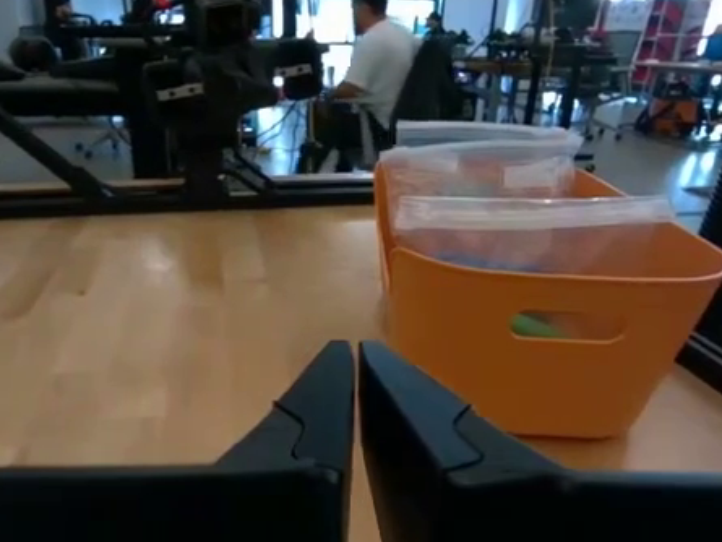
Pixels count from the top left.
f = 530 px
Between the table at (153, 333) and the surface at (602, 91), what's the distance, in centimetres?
530.8 centimetres
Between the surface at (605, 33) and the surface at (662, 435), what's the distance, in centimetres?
542.9 centimetres
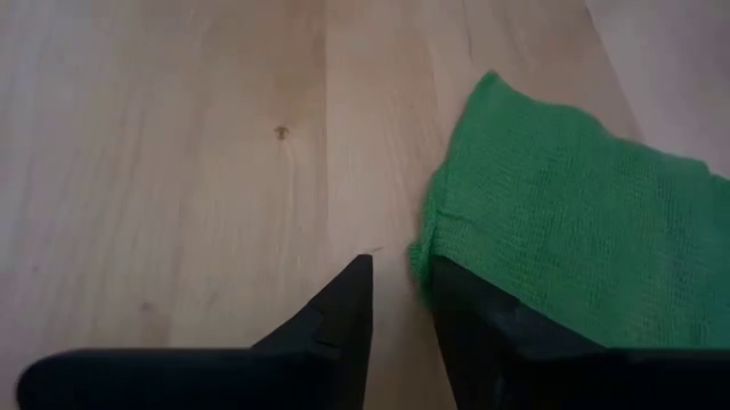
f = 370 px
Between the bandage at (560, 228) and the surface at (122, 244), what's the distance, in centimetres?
13.7 centimetres
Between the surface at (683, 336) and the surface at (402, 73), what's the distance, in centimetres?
13.0 centimetres
